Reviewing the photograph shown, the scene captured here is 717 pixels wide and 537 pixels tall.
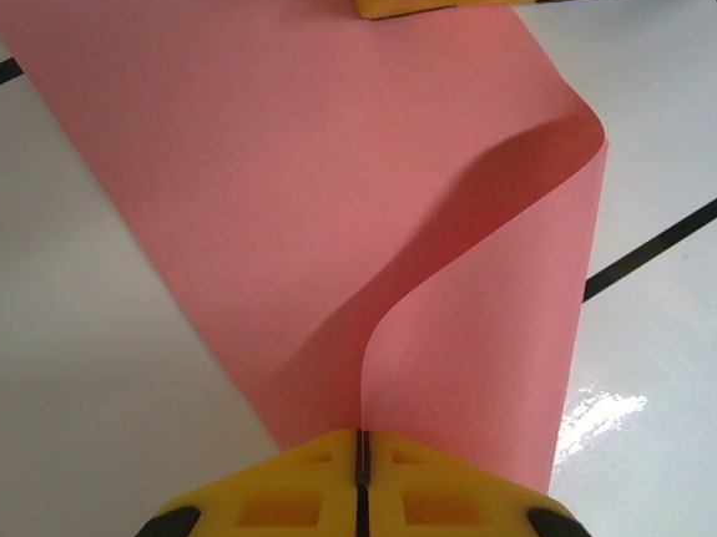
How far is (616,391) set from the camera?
0.110m

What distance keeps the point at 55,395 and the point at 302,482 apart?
0.196 feet

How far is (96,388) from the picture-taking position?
0.324 ft

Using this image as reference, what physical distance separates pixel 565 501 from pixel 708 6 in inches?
4.78

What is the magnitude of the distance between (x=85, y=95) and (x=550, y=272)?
0.105m

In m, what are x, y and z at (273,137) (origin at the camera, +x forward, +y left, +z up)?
(0.105, 0.018, 0.028)

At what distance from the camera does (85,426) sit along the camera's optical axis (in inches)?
3.87

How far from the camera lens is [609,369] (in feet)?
0.363

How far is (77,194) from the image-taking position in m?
0.101

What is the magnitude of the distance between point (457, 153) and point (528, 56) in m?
0.029

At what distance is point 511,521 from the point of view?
60 mm

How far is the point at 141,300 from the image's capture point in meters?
0.101

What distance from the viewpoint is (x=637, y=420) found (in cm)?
11.1

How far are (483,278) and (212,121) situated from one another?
0.216ft

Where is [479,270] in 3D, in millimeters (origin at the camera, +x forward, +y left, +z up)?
(103, -25, -1)

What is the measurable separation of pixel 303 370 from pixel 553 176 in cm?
7.0

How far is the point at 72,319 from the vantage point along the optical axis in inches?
3.90

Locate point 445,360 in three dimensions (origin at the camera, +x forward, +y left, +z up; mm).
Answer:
(102, -18, -19)
